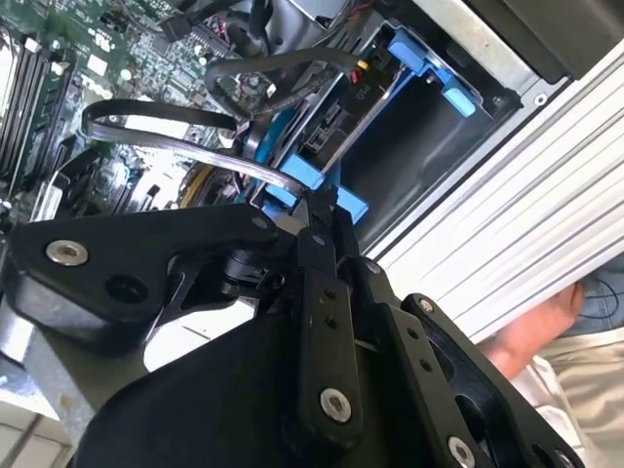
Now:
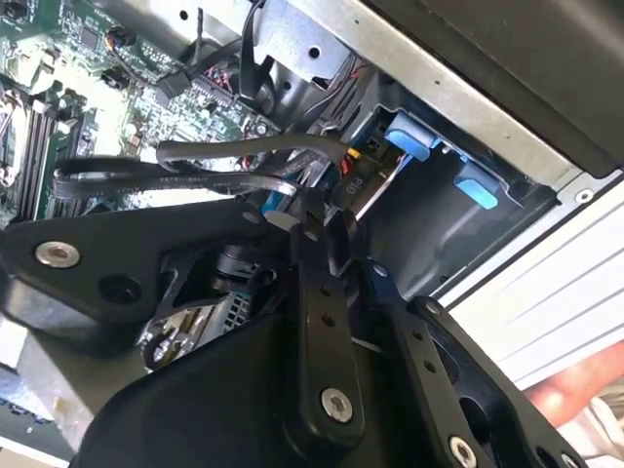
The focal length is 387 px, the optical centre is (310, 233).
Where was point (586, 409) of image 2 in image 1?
[529, 366]
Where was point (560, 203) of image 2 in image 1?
[522, 106]
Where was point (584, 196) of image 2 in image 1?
[540, 99]
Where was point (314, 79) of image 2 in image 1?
[317, 18]
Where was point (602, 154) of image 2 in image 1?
[554, 61]
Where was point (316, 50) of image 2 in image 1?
out of view
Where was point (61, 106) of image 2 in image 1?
[54, 47]
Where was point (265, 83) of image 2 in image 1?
[261, 36]
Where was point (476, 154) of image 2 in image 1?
[459, 66]
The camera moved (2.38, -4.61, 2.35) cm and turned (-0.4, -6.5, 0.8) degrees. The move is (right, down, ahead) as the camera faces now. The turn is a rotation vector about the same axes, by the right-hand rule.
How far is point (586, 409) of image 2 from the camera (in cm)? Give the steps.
In image 1: (529, 366)
Lens distortion: small
With the camera's turn undone = (529, 366) rotated by (0.4, 6.5, -0.8) degrees = (593, 369)
Parallax in y = 369 − 409 = -40 px
Pixels from centre = 369 − 233 = 136 px
Depth = (focal length × move down − pixels from centre × move ahead) ÷ parallax = (387 × (-4.61) − 136 × 2.35) ÷ (-40) = (-1784.07 − 319.6) ÷ (-40) = -2103.67 ÷ (-40) = 52.6 cm
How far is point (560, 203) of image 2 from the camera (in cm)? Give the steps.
In image 1: (522, 106)
Lens distortion: small
With the camera's turn undone = (522, 106) rotated by (0.4, 6.5, -0.8) degrees = (582, 90)
Parallax in y = 90 − 203 = -113 px
Pixels from centre = 90 − 233 = -143 px
Depth = (focal length × move down − pixels from centre × move ahead) ÷ parallax = (387 × (-4.61) − (-143) × 2.35) ÷ (-113) = (-1784.07 − (-336.05)) ÷ (-113) = -1448.02 ÷ (-113) = 12.8 cm
